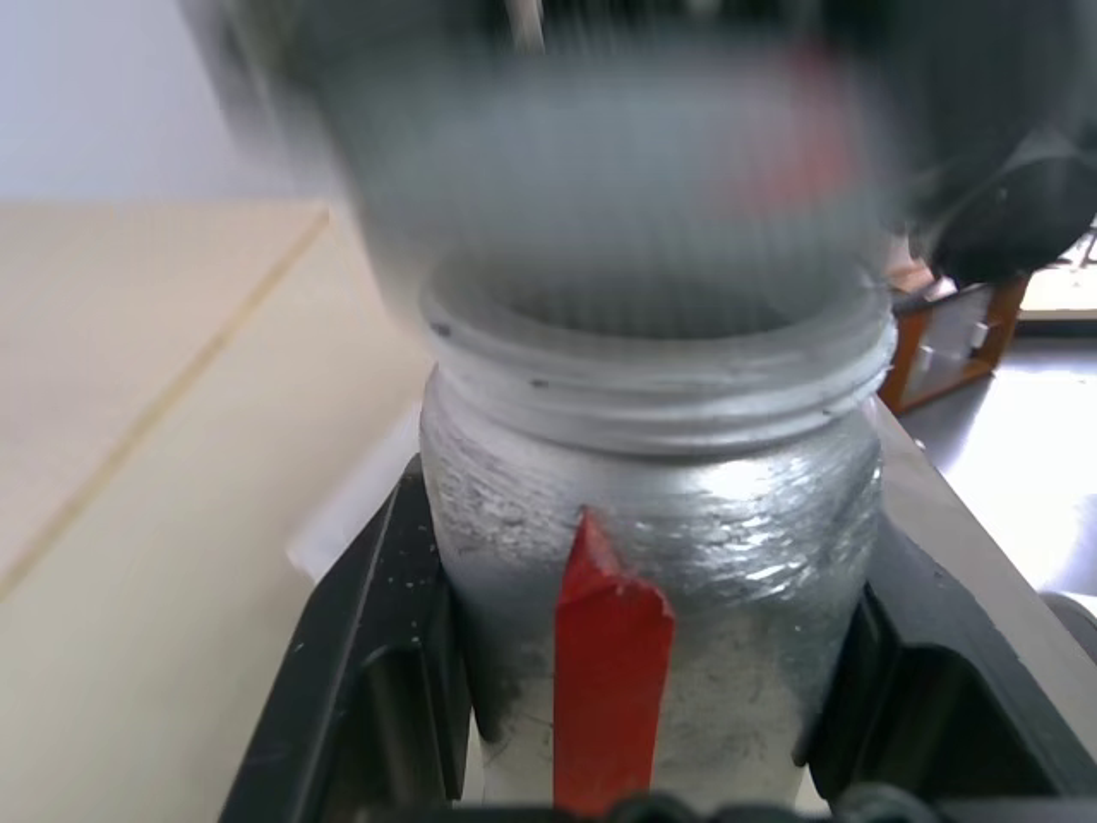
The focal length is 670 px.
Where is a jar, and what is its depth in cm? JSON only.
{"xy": [595, 427], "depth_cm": 5.2}
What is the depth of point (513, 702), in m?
0.07
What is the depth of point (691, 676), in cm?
5.8
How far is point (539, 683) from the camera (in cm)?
6.3
